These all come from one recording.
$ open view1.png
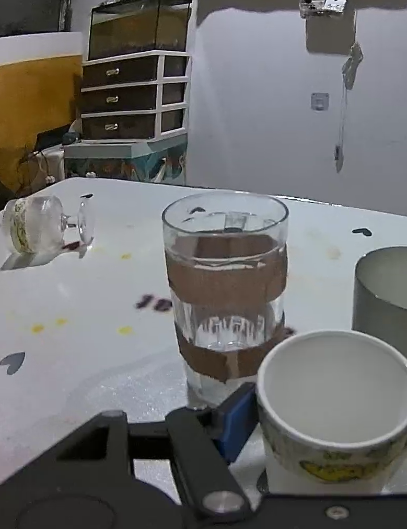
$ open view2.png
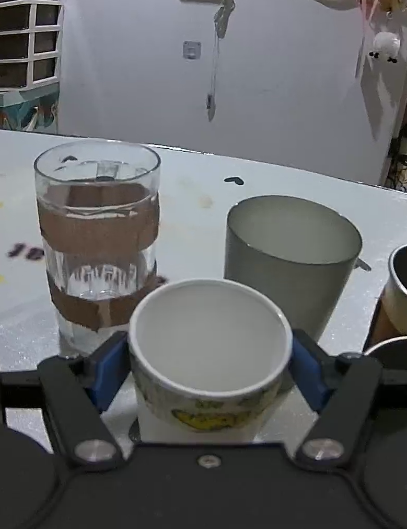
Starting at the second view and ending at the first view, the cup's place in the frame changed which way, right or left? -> Right.
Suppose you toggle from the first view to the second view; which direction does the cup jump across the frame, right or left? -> Left.
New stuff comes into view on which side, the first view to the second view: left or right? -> Right.
